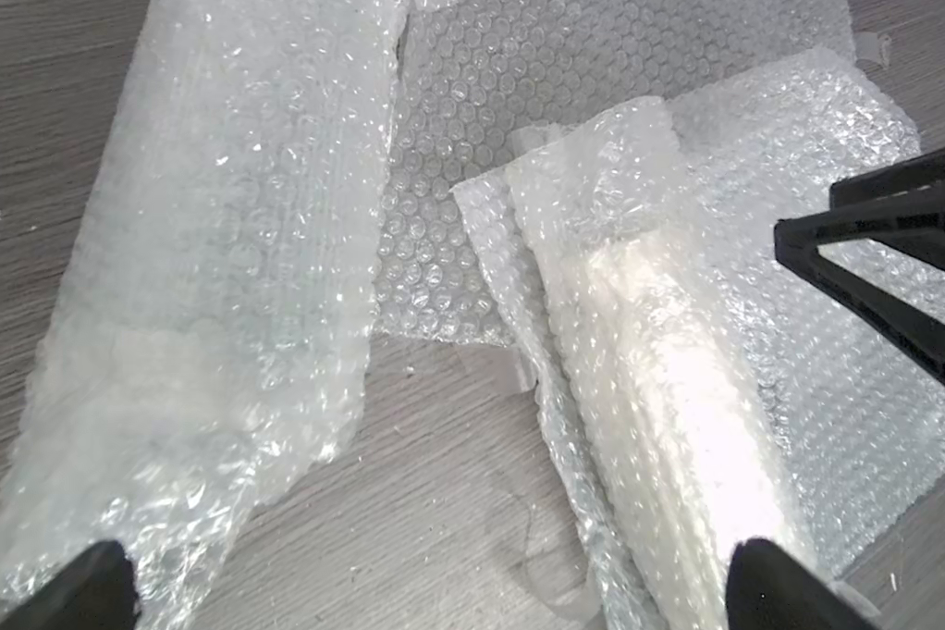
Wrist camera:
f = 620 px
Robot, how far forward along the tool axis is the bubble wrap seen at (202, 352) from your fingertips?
about 2.6 in
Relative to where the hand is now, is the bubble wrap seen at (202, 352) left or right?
left
